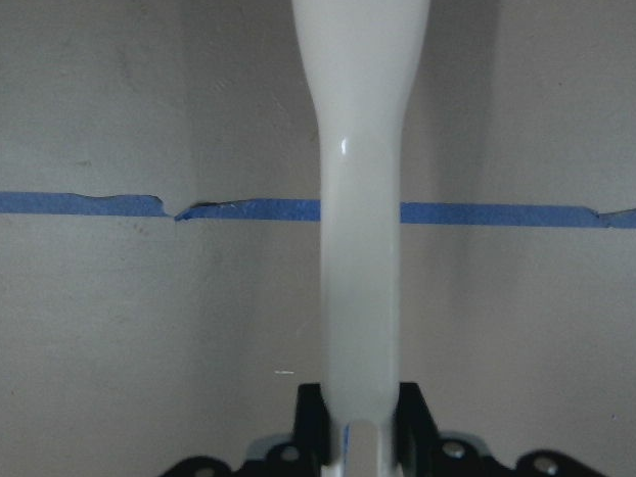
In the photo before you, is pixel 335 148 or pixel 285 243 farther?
pixel 285 243

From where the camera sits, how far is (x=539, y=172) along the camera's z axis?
20.0 cm

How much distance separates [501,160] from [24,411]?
0.277 metres

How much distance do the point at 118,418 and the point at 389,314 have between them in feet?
0.638

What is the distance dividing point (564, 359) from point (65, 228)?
25.1 cm

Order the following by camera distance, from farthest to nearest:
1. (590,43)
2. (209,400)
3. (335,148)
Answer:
(209,400)
(590,43)
(335,148)

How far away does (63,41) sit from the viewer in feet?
0.601

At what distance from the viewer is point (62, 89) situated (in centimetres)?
19.1

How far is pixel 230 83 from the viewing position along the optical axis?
18.8 cm

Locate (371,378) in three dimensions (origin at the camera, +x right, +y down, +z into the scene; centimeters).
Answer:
(1.6, 4.1, 13.9)

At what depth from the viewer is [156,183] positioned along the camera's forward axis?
206 millimetres

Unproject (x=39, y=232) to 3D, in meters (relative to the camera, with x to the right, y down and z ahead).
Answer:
(-0.126, -0.003, 0.216)

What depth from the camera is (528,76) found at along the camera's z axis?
0.185 metres

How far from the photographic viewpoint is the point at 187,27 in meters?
0.180

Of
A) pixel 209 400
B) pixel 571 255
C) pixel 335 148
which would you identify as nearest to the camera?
pixel 335 148

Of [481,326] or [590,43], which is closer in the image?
[590,43]

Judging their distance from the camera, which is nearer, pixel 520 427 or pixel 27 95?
pixel 27 95

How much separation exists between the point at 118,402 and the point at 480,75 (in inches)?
9.49

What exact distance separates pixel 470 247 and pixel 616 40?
0.099m

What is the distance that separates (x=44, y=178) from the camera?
20.6 centimetres

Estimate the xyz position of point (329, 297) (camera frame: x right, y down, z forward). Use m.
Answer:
(0.003, 0.018, 0.140)

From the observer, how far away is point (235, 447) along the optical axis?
26.9 cm

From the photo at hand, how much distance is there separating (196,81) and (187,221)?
0.199ft
